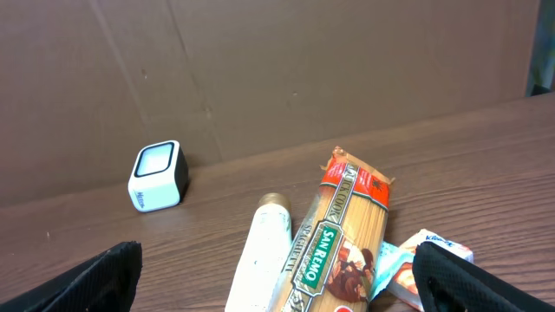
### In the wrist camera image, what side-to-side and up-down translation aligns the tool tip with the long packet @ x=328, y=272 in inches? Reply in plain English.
Approximately 1.7 inches right and 4.6 inches down.

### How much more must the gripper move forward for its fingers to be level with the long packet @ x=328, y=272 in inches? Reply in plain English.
About 4.0 inches.

